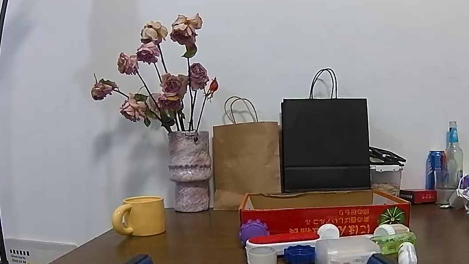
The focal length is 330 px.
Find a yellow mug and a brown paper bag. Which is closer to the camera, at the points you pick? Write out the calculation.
Yellow mug: at (140, 218), depth ≈ 68.7 cm
Brown paper bag: at (246, 149), depth ≈ 101.0 cm
Depths: 68.7 < 101.0
Closer: yellow mug
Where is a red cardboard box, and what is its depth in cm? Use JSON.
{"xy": [355, 212], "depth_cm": 60.0}
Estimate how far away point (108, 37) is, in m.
1.057
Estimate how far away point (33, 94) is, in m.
1.081
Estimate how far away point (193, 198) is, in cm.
97.7
